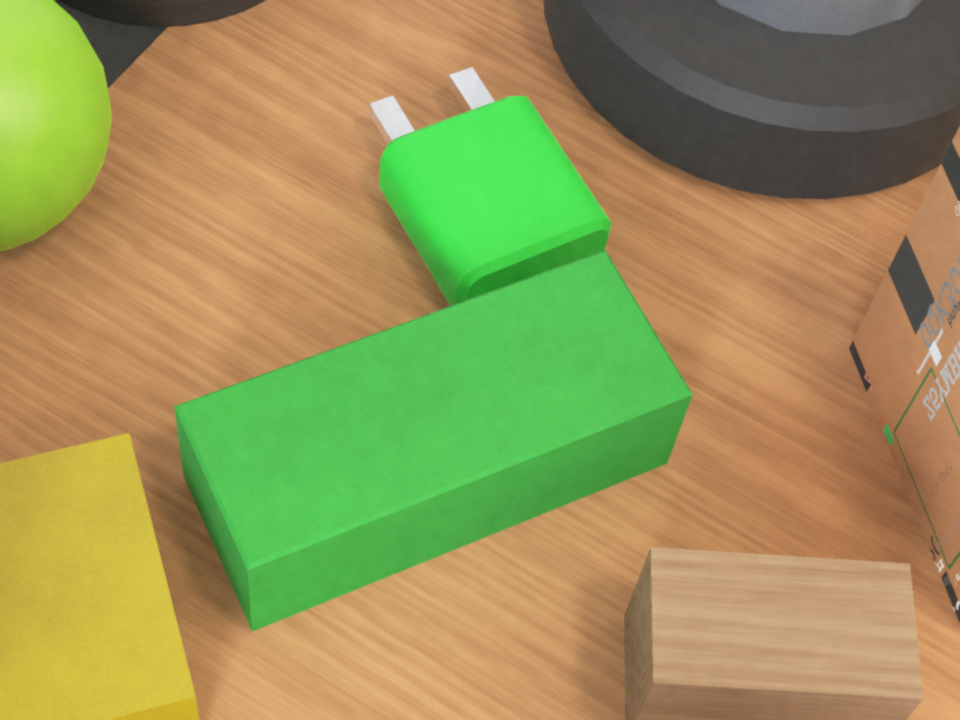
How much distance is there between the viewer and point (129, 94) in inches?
17.66

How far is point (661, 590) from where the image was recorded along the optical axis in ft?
1.157

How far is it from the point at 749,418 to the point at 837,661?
8.1 centimetres

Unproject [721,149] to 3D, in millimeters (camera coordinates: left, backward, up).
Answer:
(-58, -433, 51)

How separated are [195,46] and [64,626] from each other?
171mm

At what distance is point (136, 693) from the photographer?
344 millimetres

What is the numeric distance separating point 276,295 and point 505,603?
3.66 inches

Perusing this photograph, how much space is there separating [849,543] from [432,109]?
15.0 centimetres

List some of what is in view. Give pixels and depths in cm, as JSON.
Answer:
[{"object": "block", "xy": [770, 638], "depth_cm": 34.9}]

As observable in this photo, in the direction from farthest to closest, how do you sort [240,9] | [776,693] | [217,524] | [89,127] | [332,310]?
[240,9]
[332,310]
[89,127]
[217,524]
[776,693]

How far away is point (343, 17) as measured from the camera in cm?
46.7

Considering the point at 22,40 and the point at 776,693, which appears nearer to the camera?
the point at 776,693

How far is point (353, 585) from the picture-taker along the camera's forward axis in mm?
382

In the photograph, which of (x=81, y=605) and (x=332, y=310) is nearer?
(x=81, y=605)

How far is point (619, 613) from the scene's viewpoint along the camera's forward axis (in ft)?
1.272

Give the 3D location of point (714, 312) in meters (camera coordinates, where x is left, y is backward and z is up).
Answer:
(-0.056, -0.429, 0.011)

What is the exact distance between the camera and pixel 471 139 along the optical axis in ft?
1.388

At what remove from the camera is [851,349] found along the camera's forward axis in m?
0.425
